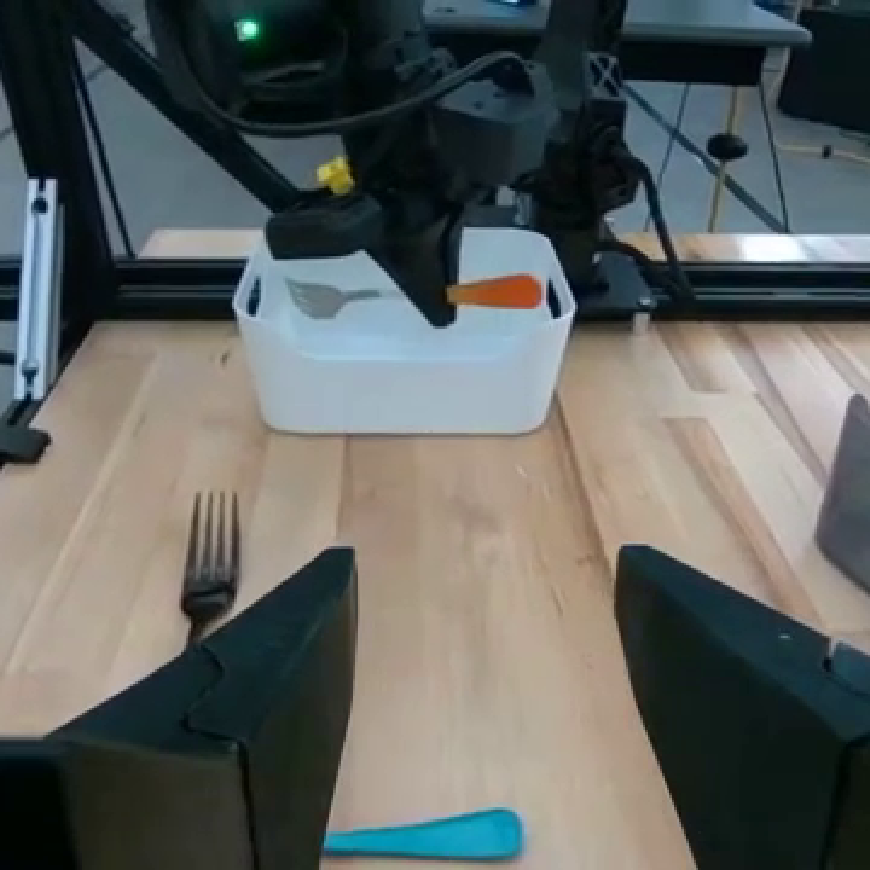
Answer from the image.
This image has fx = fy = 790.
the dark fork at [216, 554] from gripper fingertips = 0.303m
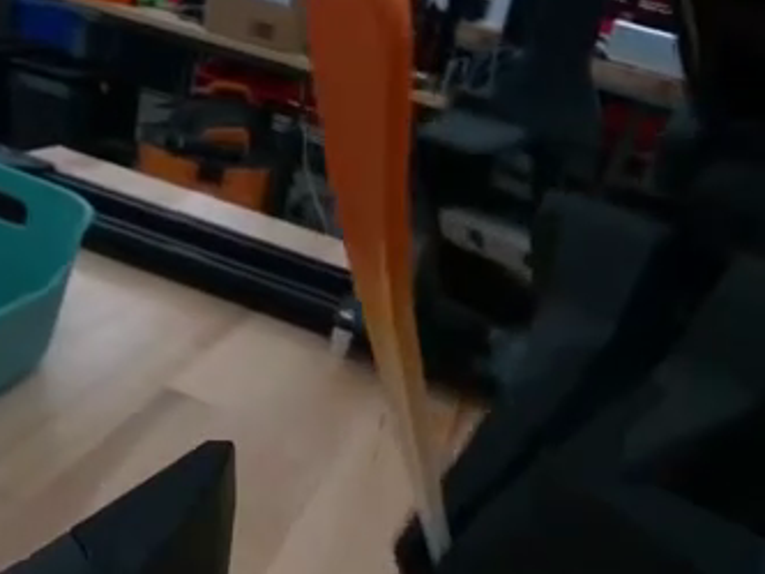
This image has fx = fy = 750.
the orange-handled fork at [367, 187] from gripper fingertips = 0.048m
